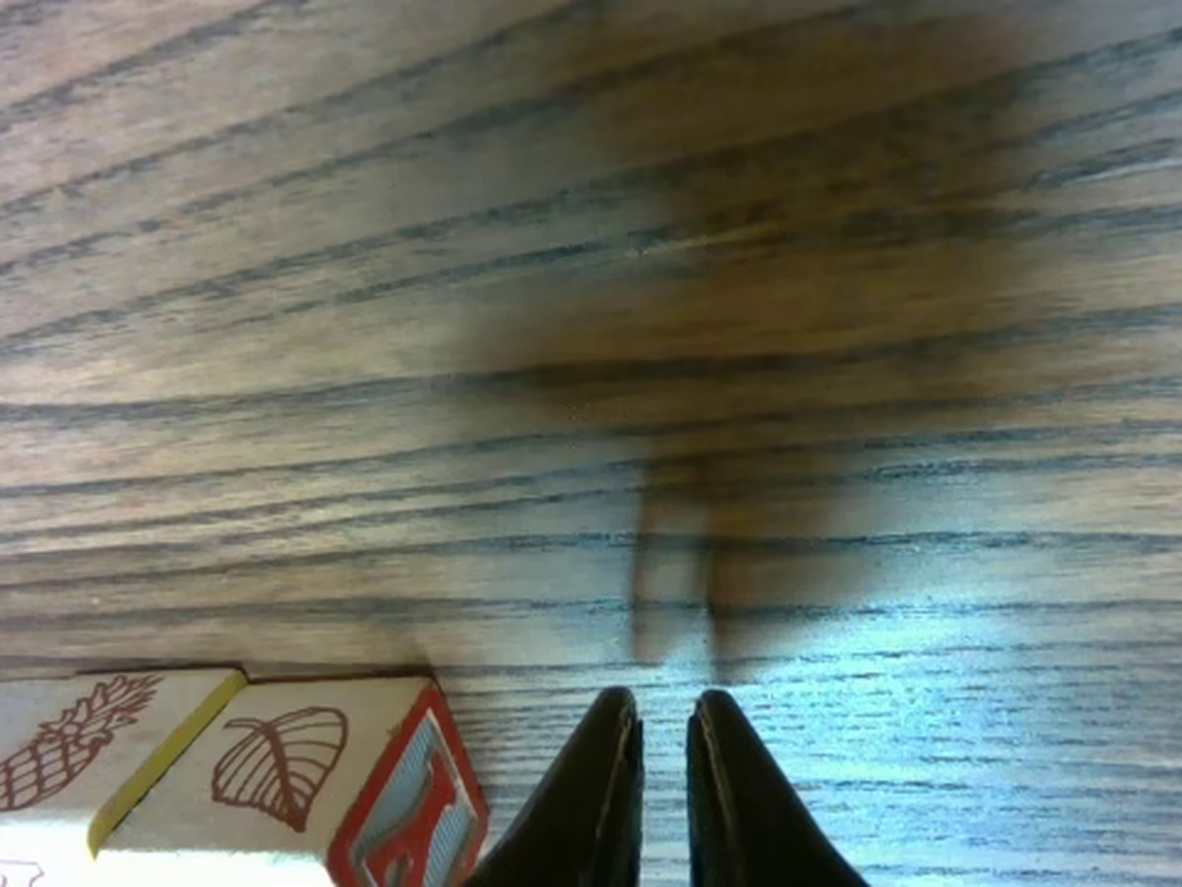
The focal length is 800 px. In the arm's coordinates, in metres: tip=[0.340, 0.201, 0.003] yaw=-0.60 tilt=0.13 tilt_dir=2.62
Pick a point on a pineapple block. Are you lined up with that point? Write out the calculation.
Pineapple block: pixel (67, 742)
Going straight down, the gripper lands at: (669, 675)
Gap right in the picture ≈ -0.080 m
Gap up in the picture ≈ -0.011 m
Picture right, in the arm's axes = (cos(yaw), sin(yaw)) = (cos(-0.60), sin(-0.60)) = (0.825, -0.565)
Picture up, in the arm's axes = (-sin(yaw), cos(yaw)) = (0.565, 0.825)
Move = gap right × picture right + gap up × picture up = -0.080 × (0.825, -0.565) + (-0.011) × (0.565, 0.825) = (-0.072, 0.036) m
Target = tip + move = (0.340, 0.201) + (-0.072, 0.036) = (0.268, 0.237) m
Length of the move = √((-0.072)² + 0.036²) = 0.080 m
Lined up (within 0.02 m)? 0.080 ≥ 0.02, so no
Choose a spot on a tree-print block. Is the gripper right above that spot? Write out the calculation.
Tree-print block: pixel (318, 779)
Going straight down, the gripper lands at: (669, 675)
Gap right in the picture ≈ -0.040 m
Gap up in the picture ≈ -0.005 m
Picture right, in the arm's axes = (cos(yaw), sin(yaw)) = (cos(-0.60), sin(-0.60)) = (0.825, -0.565)
Picture up, in the arm's axes = (-sin(yaw), cos(yaw)) = (0.565, 0.825)
Move = gap right × picture right + gap up × picture up = -0.040 × (0.825, -0.565) + (-0.005) × (0.565, 0.825) = (-0.036, 0.018) m
Target = tip + move = (0.340, 0.201) + (-0.036, 0.018) = (0.304, 0.219) m
Length of the move = √((-0.036)² + 0.018²) = 0.040 m
Lined up (within 0.02 m)? 0.040 ≥ 0.02, so no
